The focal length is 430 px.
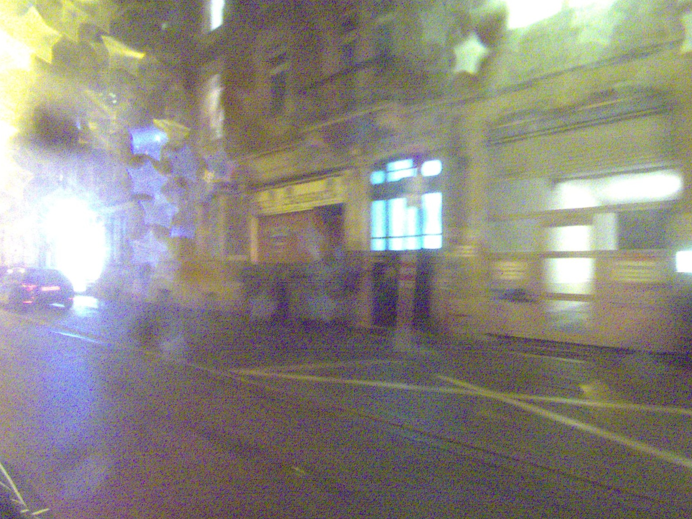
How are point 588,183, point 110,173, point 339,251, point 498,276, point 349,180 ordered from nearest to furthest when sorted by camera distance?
point 588,183 → point 498,276 → point 349,180 → point 339,251 → point 110,173

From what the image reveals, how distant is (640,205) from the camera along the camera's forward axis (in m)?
6.39

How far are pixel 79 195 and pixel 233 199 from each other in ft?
46.0

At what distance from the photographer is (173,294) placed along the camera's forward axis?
15178 mm

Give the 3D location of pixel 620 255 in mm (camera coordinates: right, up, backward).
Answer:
(4185, 65, -6577)

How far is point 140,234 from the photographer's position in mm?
17368

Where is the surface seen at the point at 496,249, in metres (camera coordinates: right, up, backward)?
(2.74, 0.18, -7.89)

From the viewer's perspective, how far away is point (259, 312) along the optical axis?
1048 cm

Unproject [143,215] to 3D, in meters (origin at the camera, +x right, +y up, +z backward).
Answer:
(-8.05, 1.71, -17.24)

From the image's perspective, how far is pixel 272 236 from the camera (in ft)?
39.1

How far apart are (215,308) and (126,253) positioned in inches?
260

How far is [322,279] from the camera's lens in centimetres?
904

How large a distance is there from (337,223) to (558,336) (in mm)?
5802

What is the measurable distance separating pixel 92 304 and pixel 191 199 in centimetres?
693

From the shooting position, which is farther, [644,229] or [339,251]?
[339,251]

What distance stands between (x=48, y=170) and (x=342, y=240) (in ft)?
76.6

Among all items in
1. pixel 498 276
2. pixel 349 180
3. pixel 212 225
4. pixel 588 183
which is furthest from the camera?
pixel 212 225

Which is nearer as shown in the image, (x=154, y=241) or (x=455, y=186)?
(x=455, y=186)

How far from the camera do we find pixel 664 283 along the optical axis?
6211 millimetres

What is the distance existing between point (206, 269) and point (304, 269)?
19.2ft

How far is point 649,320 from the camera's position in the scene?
632cm

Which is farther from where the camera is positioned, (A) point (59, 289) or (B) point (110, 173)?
(B) point (110, 173)

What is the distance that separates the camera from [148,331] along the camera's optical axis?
32.6 ft
